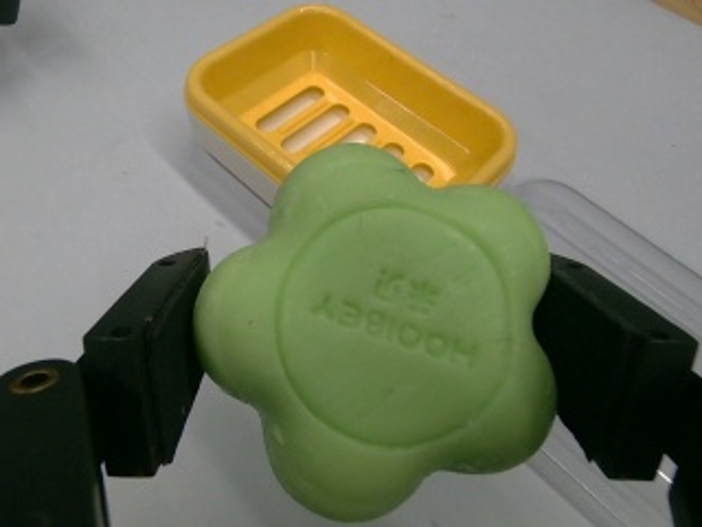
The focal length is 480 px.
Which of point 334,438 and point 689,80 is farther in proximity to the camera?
point 689,80

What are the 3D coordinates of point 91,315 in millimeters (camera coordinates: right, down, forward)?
(-101, 20, 178)

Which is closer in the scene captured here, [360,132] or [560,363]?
[560,363]

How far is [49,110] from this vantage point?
0.225 m

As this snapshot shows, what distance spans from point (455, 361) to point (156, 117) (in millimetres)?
213

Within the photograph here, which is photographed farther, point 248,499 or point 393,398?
point 248,499

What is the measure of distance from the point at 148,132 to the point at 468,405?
0.690 feet

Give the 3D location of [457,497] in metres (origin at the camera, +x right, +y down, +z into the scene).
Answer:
(0.036, 0.080, 0.164)

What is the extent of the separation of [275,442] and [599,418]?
0.050 metres

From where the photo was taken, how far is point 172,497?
152mm

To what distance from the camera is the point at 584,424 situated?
78 mm

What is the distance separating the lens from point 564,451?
6.94 inches

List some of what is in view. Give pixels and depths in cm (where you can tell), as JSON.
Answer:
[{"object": "clear lid", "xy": [626, 286]}, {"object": "green flower-shaped soap", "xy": [380, 348], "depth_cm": 7.3}]

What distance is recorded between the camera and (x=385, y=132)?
0.231m

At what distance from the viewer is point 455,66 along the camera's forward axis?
0.906ft

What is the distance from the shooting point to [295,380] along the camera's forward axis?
0.072m

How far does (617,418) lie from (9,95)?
282mm

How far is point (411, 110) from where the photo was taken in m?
0.231
